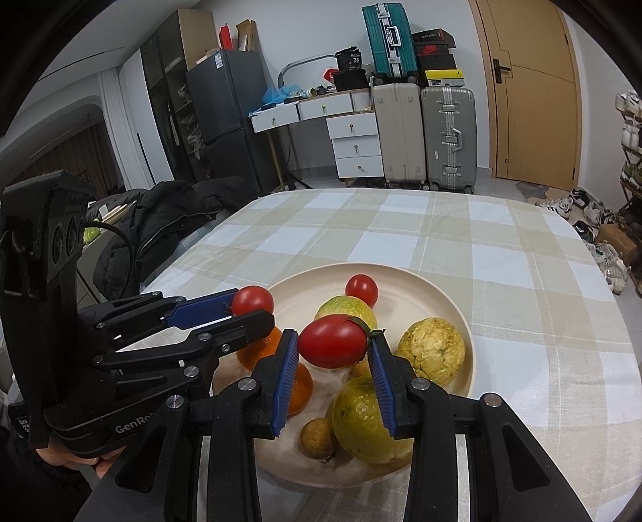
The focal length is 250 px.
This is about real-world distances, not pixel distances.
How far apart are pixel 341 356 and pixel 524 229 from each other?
37.2cm

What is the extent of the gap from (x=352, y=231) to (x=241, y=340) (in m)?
0.28

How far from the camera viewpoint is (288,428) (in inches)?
6.14

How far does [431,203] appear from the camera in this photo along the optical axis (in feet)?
1.33

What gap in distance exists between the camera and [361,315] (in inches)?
6.80

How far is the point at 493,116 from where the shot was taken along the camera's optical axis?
1126mm

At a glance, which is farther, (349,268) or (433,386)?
(349,268)

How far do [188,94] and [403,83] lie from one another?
2464 mm

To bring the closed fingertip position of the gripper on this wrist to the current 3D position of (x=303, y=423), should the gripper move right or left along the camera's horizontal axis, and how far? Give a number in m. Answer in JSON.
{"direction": "left", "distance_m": 0.022}

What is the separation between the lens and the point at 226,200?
0.87 m

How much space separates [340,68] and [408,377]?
1.82 meters

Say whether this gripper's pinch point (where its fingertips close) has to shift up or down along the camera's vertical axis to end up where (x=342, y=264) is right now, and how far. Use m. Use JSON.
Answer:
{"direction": "up", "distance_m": 0.050}

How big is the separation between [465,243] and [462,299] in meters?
0.11

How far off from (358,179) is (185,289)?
5.326ft

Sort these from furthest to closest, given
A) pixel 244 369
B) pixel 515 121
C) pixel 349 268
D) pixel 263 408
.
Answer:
pixel 515 121, pixel 349 268, pixel 244 369, pixel 263 408

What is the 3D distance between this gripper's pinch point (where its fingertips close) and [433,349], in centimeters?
6.3

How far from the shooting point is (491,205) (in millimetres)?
368

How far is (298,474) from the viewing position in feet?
0.37

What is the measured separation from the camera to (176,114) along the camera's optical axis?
2134 mm

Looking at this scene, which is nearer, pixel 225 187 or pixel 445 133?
pixel 225 187

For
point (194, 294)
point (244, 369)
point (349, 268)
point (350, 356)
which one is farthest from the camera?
point (194, 294)

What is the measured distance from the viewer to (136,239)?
0.59 meters

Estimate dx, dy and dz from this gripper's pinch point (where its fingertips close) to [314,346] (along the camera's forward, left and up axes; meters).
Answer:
(-0.017, 0.009, 0.004)

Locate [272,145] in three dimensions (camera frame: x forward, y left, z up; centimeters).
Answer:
(199.9, 55.1, 122.5)

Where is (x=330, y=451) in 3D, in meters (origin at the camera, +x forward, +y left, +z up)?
(0.126, 0.001, -0.109)

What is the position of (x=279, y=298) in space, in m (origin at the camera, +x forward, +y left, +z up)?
(0.244, 0.053, -0.021)
